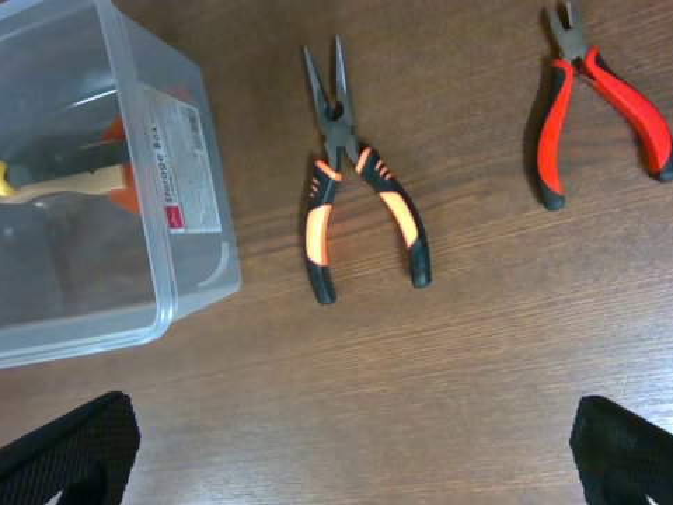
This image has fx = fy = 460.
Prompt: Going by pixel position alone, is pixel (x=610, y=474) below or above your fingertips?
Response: below

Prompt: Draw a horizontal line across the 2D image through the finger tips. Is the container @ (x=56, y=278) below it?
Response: no

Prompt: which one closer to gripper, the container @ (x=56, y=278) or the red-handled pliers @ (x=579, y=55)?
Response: the red-handled pliers

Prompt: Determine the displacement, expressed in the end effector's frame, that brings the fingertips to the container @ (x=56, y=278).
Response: left: 24.0 cm / down: 10.0 cm / forward: 24.8 cm

